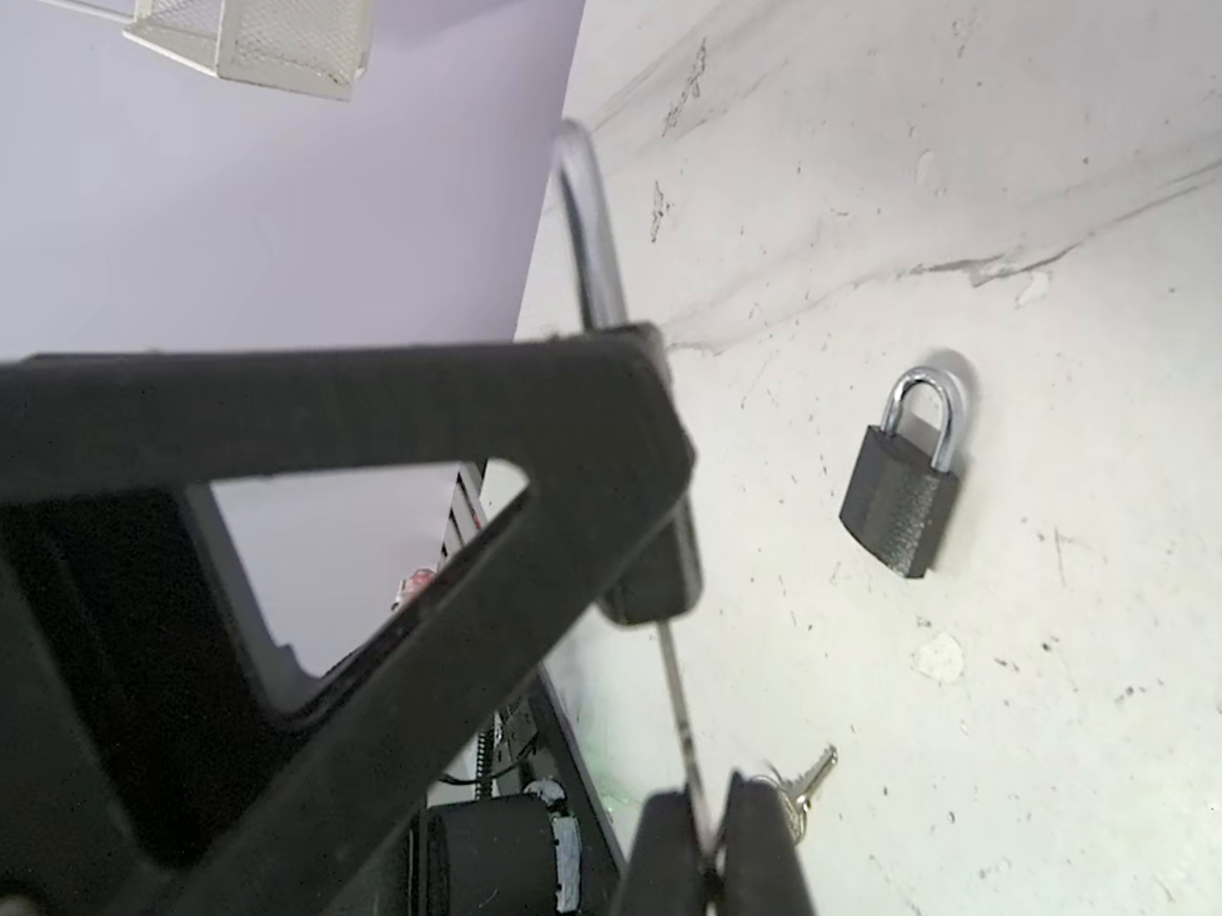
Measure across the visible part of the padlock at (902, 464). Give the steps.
True span ≈ 2.9 cm
Opposite edges: (860, 450), (958, 484)
Span in the image = sqrt((958 - 860)^2 + (484 - 450)^2) = 104 px
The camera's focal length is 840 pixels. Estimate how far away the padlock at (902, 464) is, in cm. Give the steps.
Distance = focal length * true span / span in the image = 840 * 2.9 / 104 = 23.4 cm
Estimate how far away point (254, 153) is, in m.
0.52
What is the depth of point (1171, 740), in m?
0.17
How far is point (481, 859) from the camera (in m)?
0.35
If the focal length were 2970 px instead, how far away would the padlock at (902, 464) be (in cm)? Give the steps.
Distance = focal length * true span / span in the image = 2970 * 2.9 / 104 = 82.8 cm
